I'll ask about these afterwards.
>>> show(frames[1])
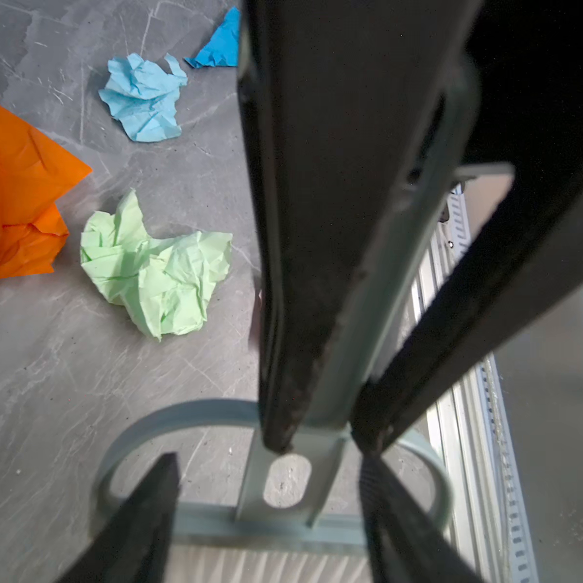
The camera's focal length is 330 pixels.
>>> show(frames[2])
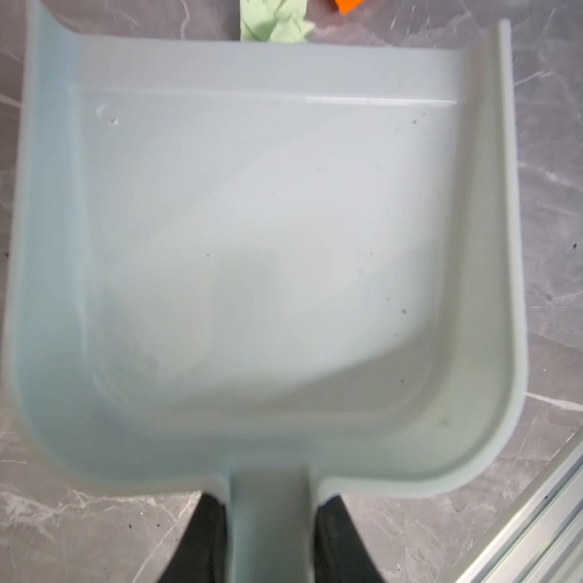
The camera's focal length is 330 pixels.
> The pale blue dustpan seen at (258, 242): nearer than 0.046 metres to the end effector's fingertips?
No
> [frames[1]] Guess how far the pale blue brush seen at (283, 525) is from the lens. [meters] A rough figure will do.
0.10 metres
